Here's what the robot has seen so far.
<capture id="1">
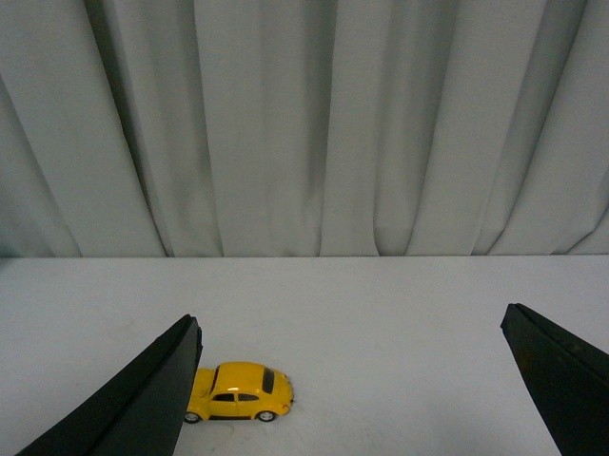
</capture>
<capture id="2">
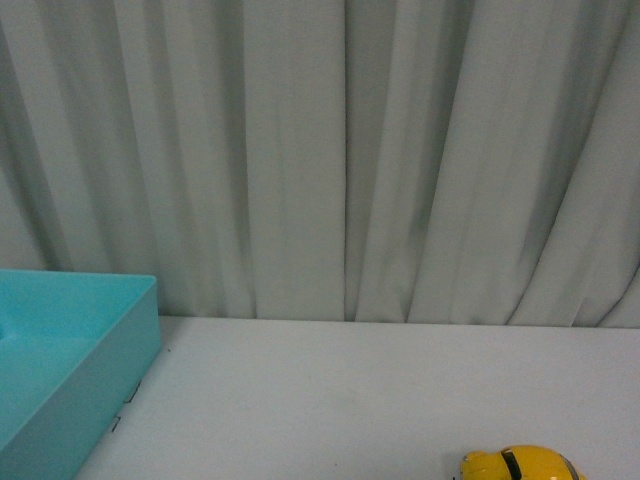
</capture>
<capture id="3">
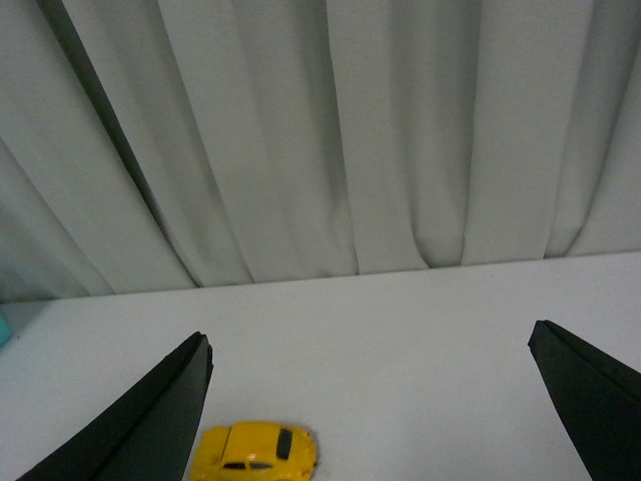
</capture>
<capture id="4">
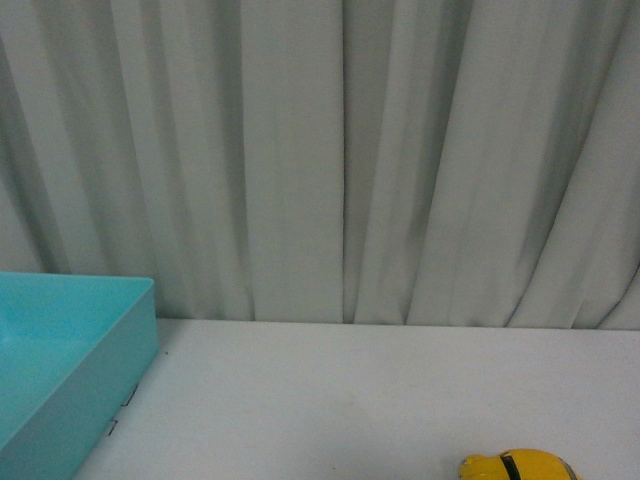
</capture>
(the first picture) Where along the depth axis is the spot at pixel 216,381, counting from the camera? 34.5 centimeters
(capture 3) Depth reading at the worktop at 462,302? 45.6 centimeters
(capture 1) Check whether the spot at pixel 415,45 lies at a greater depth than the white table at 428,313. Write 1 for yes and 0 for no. 0
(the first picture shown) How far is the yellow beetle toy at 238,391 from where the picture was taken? 33.6 centimeters
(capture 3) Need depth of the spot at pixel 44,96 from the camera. 38.0 centimeters
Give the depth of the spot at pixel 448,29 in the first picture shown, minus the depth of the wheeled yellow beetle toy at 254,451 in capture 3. 8.6 centimeters
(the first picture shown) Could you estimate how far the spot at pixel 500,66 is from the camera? 38.9 centimeters
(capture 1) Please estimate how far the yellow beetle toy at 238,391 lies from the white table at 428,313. 25.7 centimeters
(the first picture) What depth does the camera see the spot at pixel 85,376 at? 39.7 centimeters
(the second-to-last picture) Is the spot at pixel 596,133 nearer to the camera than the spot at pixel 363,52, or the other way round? the spot at pixel 363,52
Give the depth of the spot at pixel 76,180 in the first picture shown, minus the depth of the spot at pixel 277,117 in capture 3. 10.6 centimeters
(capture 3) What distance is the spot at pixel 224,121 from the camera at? 37.8 centimeters
